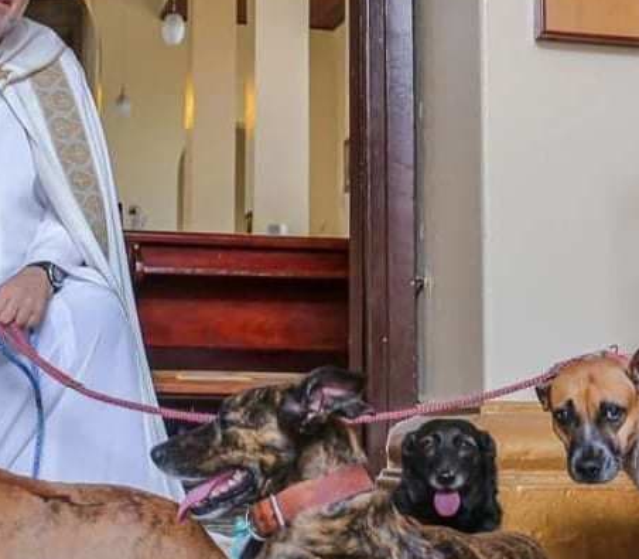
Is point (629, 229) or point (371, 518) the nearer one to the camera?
point (371, 518)

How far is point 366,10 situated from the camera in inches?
162

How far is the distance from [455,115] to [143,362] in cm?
111

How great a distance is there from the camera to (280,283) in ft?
22.9

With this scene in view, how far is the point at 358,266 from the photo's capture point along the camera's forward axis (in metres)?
4.24

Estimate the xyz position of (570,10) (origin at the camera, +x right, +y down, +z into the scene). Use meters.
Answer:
(0.68, -0.72, 3.78)

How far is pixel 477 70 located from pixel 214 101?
1040 cm

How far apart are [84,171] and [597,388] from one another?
1.66m

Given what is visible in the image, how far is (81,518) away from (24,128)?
139 centimetres

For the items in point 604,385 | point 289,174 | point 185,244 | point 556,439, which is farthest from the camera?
point 289,174

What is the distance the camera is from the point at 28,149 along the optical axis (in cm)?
390

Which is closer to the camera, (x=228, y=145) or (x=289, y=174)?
(x=289, y=174)

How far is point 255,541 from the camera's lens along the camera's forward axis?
2462mm

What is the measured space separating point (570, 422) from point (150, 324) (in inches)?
161

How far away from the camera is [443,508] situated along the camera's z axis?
3.34m

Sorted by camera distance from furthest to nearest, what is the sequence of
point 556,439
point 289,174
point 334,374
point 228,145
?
1. point 228,145
2. point 289,174
3. point 556,439
4. point 334,374

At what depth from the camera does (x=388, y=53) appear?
13.4 ft

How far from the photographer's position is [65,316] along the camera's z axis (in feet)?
12.0

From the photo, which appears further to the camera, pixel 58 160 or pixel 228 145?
pixel 228 145

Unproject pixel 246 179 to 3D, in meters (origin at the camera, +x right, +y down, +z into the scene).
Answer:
(-0.62, -0.85, 11.80)

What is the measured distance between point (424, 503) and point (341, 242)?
12.0 feet

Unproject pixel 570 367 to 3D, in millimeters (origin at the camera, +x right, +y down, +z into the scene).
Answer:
(529, 184, 2982)

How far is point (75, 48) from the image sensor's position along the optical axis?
720 inches
